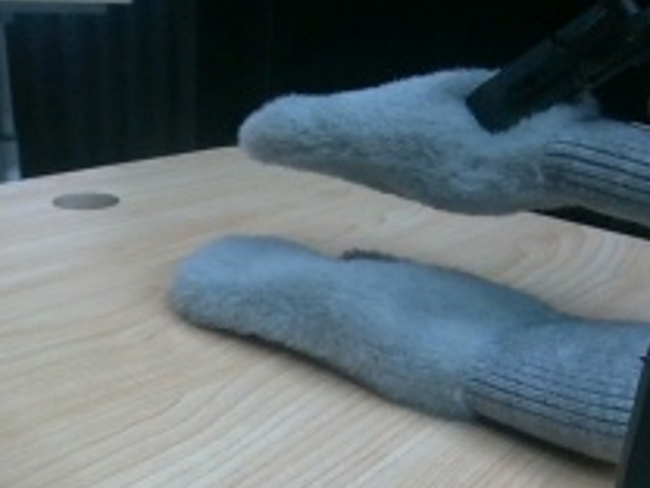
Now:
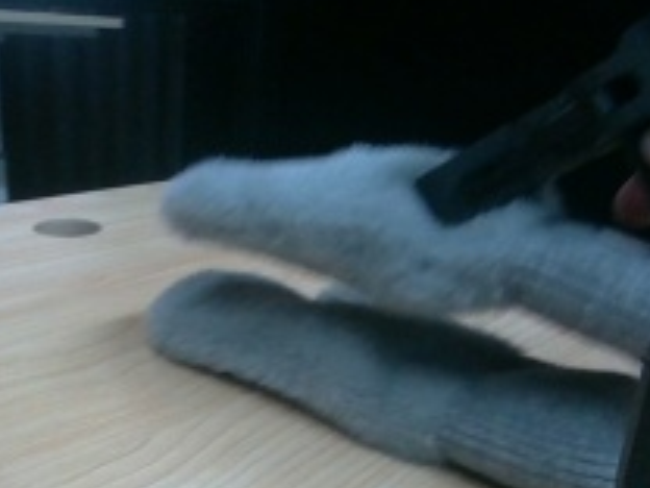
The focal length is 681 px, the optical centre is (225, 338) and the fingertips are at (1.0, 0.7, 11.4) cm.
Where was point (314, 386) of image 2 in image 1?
[340, 344]
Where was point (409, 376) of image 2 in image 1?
[436, 331]
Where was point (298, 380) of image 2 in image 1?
[325, 339]
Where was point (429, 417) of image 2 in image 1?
[457, 371]
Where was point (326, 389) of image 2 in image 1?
[353, 347]
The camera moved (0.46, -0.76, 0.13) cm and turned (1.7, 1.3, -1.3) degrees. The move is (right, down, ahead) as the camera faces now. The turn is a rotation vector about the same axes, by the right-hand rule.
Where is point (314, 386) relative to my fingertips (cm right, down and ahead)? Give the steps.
Match in image 1: (340, 344)
Lens distortion: small
Corrected for the turn = (340, 344) rotated by (-1.7, -1.3, 1.3) degrees = (324, 367)
Disparity in y = 367 - 386 = -19 px
Pixels from centre = 367 - 338 = 29 px
Depth = (focal length · move down - pixels from centre · move ahead) / disparity = (681 · (-0.76) - 29 · 0.13) / (-19) = (-517.56 - 3.77) / (-19) = -521.33 / (-19) = 27.4 cm
Right of the camera = (x - centre x) · depth / focal length = (314 - 225) · 27.4 / 681 = 3.6 cm
Down from the camera = (y - centre y) · depth / focal length = (386 - 338) · 27.4 / 681 = 1.9 cm
Offset = (right, down, depth) - fingertips = (3.6, 1.9, 27.4) - (1.0, 0.7, 11.4) = (2.6, 1.2, 16.0) cm
Between the fingers? no
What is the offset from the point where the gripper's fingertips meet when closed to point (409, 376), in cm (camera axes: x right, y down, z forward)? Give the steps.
Match in image 1: (436, 331)
Lens distortion: small
Corrected for the turn = (436, 331) rotated by (-1.7, -1.3, 1.3) degrees = (419, 356)
Disparity in y = 356 - 376 = -20 px
Pixels from centre = 356 - 338 = 18 px
Depth = (focal length · move down - pixels from centre · move ahead) / disparity = (681 · (-0.76) - 18 · 0.13) / (-20) = (-517.56 - 2.34) / (-20) = -519.9 / (-20) = 26.0 cm
Right of the camera = (x - centre x) · depth / focal length = (409 - 225) · 26.0 / 681 = 7.0 cm
Down from the camera = (y - centre y) · depth / focal length = (376 - 338) · 26.0 / 681 = 1.5 cm
Offset = (right, down, depth) - fingertips = (7.0, 1.5, 26.0) - (1.0, 0.7, 11.4) = (6.0, 0.8, 14.6) cm
Between the fingers? no
